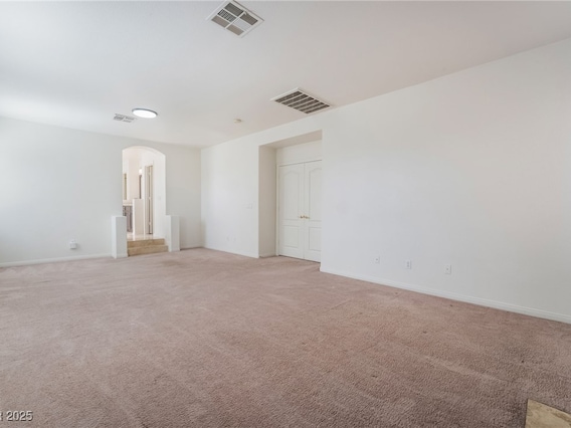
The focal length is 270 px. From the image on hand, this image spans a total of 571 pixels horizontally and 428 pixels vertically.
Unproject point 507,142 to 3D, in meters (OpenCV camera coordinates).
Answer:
(2.49, -0.80, 2.93)

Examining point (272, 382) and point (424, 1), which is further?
point (424, 1)

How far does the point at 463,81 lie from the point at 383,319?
2983 millimetres

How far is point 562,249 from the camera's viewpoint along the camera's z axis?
261 centimetres

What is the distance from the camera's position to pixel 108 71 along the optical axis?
340 centimetres

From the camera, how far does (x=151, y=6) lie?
2287 millimetres

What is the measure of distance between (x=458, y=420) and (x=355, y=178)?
3368 mm

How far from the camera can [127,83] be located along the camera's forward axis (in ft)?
12.3

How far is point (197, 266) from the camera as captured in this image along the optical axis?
5.33 metres

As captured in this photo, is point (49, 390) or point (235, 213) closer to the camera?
point (49, 390)

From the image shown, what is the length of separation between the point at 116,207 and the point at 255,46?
5.49m

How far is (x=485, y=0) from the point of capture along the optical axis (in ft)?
6.92

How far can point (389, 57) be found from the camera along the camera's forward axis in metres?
2.97

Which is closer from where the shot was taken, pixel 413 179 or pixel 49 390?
pixel 49 390

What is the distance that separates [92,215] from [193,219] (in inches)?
92.6

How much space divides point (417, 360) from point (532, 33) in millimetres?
3197

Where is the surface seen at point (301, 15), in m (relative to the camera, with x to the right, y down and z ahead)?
(0.14, -1.73, 2.36)

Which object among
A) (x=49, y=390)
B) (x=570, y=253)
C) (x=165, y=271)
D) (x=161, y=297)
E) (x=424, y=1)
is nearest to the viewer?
(x=49, y=390)

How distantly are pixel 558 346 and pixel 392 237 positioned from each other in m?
2.01

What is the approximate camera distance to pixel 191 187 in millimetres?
7880

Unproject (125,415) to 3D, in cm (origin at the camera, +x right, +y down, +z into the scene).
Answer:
(-87, 110, 153)

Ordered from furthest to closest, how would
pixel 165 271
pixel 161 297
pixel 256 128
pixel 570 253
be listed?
pixel 256 128
pixel 165 271
pixel 161 297
pixel 570 253

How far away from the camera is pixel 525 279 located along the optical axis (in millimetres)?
2822
